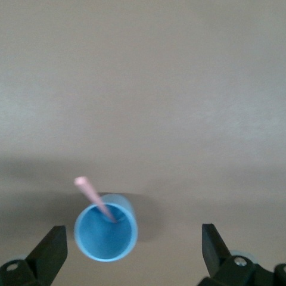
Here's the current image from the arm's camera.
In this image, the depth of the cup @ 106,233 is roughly 371 millimeters.
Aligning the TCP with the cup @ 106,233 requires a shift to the left.
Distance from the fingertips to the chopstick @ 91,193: 126 millimeters.
